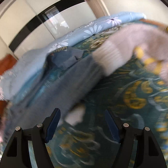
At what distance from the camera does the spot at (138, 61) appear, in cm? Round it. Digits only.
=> 16
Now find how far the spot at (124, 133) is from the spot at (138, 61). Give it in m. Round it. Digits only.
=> 0.18
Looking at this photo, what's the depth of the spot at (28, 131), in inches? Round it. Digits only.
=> 2
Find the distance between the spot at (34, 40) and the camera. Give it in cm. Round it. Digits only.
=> 129
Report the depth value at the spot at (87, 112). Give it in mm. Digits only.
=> 154
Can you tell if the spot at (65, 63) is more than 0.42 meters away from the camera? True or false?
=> False
